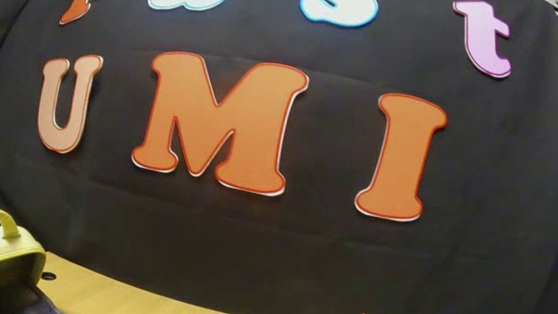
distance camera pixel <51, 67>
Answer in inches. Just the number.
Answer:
26.0
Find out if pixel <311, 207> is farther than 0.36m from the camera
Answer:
Yep
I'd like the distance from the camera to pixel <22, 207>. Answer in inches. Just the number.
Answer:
26.7
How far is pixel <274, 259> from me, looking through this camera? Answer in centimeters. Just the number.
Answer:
60.8
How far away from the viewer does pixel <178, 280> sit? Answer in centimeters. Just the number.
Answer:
62.9
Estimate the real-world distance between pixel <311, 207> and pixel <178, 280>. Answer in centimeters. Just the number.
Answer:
36.6
